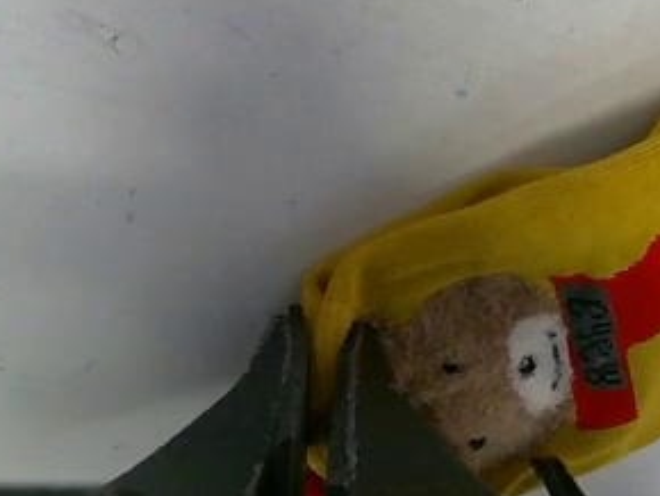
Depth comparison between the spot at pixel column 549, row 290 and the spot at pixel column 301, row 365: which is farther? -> spot at pixel column 549, row 290
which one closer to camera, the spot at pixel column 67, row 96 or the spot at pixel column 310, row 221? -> spot at pixel column 67, row 96
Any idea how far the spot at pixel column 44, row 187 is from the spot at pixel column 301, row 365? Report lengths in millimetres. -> 43
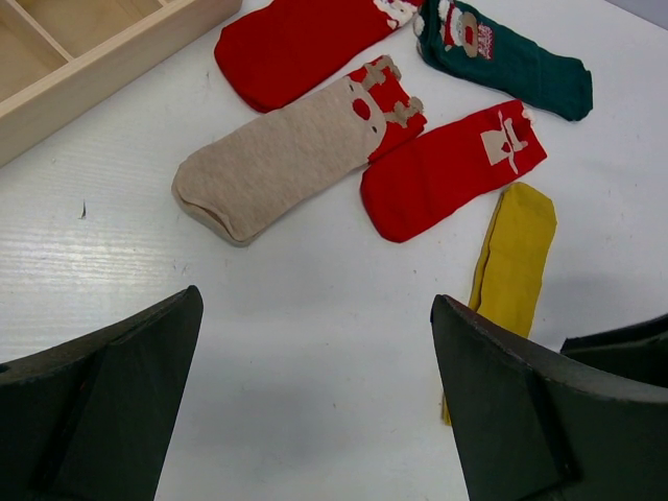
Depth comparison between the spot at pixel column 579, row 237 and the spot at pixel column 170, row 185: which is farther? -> spot at pixel column 579, row 237
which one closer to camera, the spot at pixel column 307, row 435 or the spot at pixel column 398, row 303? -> spot at pixel column 307, row 435
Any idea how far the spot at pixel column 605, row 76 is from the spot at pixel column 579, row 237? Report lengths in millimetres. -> 251
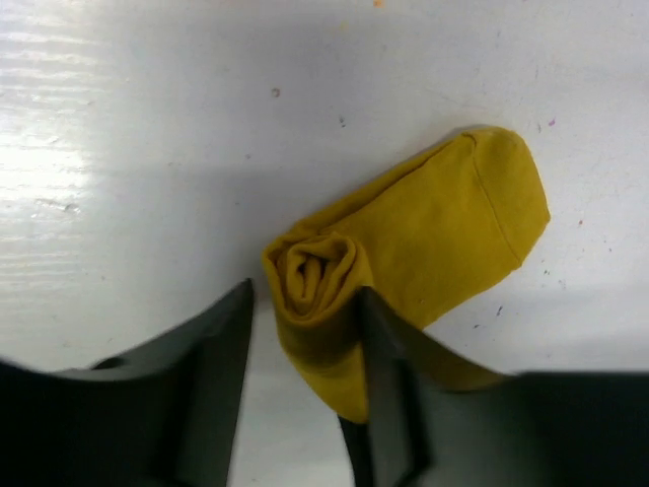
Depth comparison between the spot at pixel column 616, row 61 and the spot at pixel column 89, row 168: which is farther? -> spot at pixel column 616, row 61
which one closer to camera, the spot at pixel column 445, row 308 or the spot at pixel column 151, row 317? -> spot at pixel column 151, row 317
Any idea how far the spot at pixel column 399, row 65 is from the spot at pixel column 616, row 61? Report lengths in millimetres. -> 104
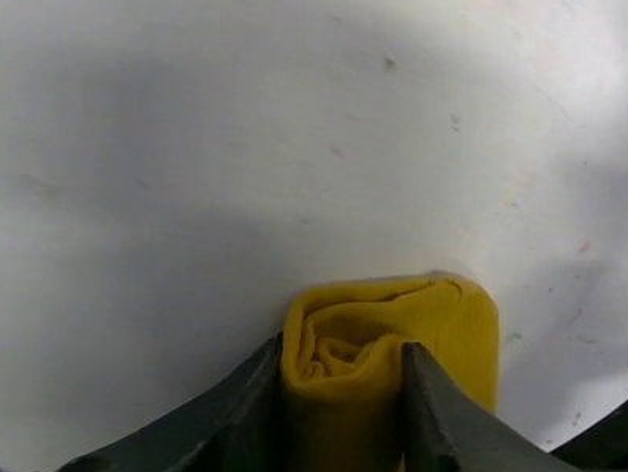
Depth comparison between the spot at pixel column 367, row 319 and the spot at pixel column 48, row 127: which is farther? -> spot at pixel column 367, row 319
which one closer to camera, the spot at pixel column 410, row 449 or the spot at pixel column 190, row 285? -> spot at pixel column 410, row 449
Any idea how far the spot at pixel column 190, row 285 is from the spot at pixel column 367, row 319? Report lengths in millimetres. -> 44
